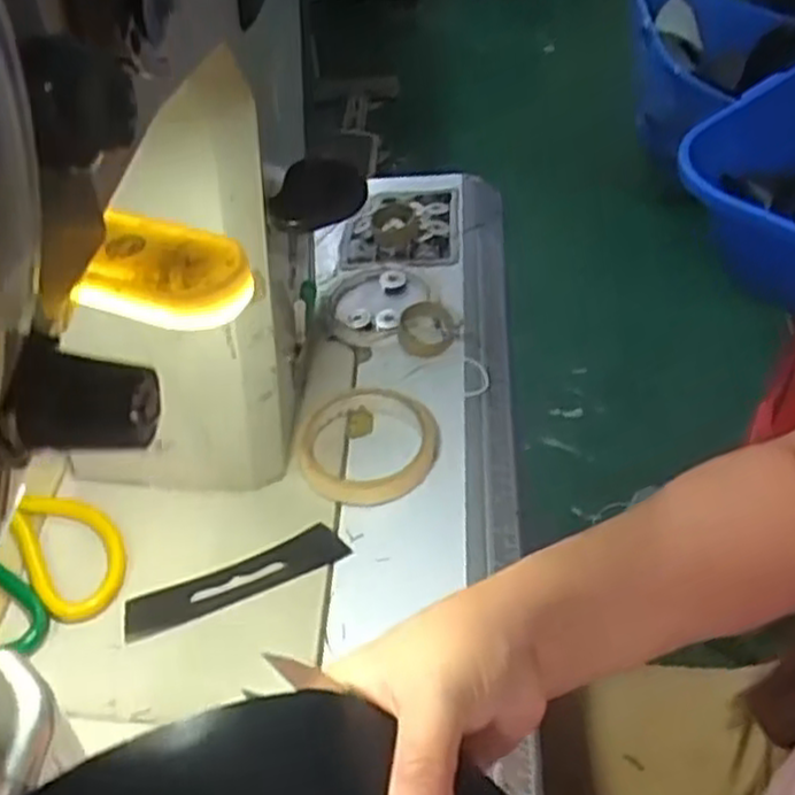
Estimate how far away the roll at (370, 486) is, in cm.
54.6
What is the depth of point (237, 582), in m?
0.481
